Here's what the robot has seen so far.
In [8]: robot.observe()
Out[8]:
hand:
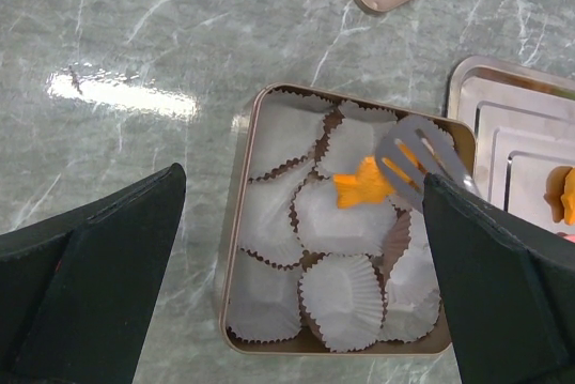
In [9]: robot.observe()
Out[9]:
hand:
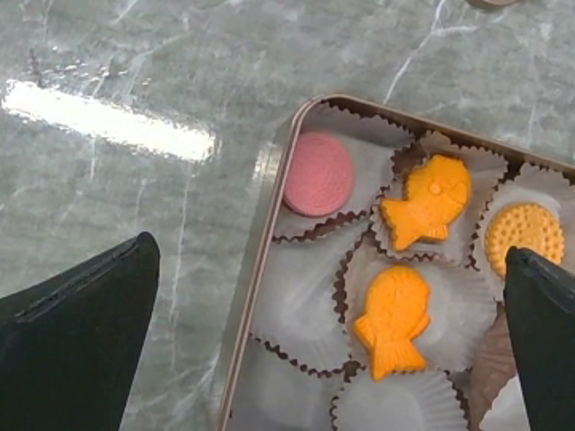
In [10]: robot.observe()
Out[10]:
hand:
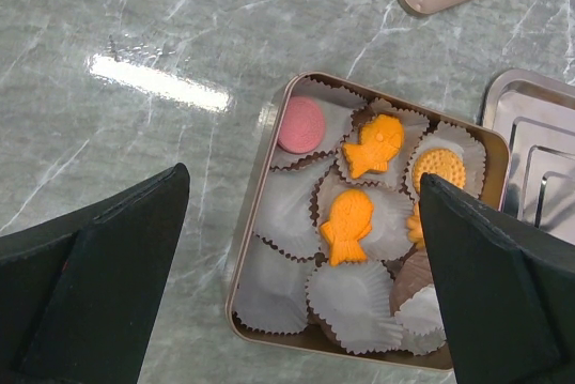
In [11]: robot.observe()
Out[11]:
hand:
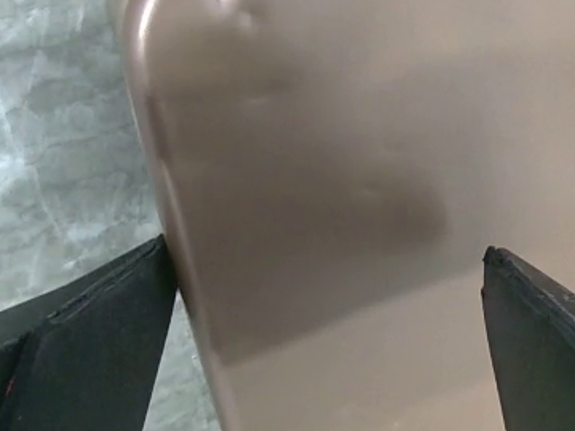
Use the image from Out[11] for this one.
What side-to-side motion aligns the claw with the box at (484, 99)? Looks like 3.4 cm to the right.
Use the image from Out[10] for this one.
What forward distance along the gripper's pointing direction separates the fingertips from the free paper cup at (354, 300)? Estimated 2.4 cm.
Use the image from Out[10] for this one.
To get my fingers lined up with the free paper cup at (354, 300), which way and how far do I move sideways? Around 3.3 cm to the right.
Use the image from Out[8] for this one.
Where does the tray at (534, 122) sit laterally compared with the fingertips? Looks like 22.9 cm to the right.
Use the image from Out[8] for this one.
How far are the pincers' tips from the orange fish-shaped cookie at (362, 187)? Distance is 16.4 cm.
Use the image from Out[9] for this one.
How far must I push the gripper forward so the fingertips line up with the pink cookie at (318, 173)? Around 12.8 cm forward.
